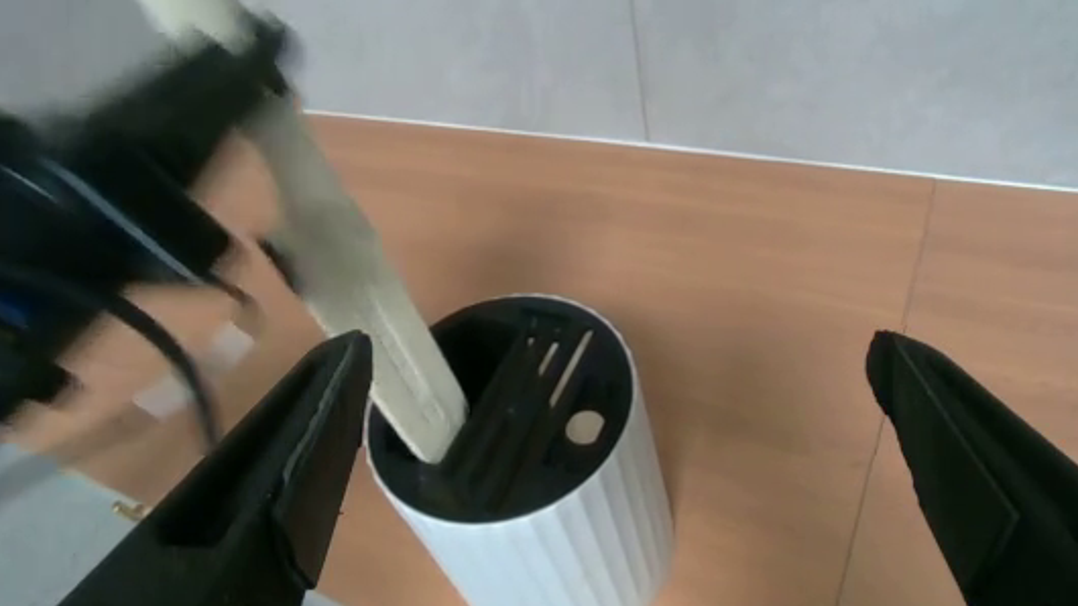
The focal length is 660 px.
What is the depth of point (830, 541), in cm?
48.1
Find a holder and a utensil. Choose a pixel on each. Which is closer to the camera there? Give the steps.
Holder: at (546, 560), depth ≈ 35.7 cm
Utensil: at (367, 306), depth ≈ 31.2 cm
Compare the depths: 31.2 < 35.7
Closer to the camera: utensil
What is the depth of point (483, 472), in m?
0.348
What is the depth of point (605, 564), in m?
0.386
